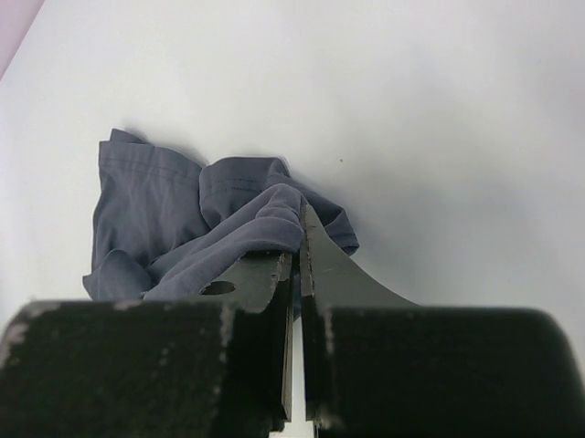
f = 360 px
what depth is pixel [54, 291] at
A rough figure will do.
0.40 meters or so.
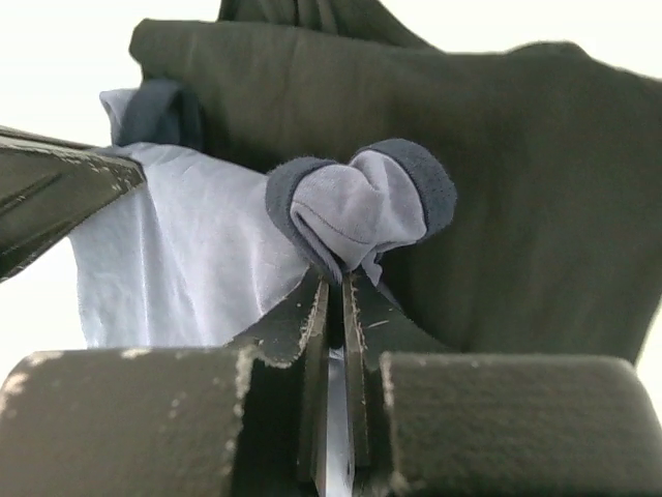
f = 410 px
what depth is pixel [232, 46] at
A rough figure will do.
0.22 meters or so.
